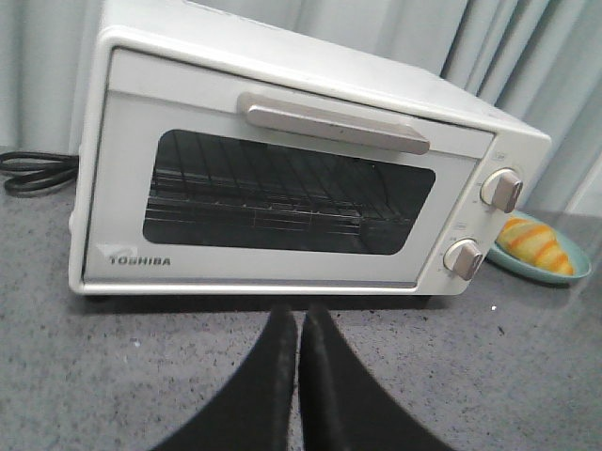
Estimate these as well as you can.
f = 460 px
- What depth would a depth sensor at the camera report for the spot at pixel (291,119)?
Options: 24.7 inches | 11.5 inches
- 11.5 inches
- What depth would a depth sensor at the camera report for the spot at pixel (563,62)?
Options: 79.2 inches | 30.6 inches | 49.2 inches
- 30.6 inches
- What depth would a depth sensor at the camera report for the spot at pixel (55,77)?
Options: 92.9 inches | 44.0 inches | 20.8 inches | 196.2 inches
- 20.8 inches
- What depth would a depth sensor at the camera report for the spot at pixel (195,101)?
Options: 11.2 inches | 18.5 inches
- 11.2 inches
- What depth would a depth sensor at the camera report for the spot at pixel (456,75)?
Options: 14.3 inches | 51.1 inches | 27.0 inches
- 27.0 inches
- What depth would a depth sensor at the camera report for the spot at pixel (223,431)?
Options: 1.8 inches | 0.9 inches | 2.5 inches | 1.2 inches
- 2.5 inches
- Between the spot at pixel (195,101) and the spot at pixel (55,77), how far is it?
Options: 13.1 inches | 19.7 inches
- 13.1 inches
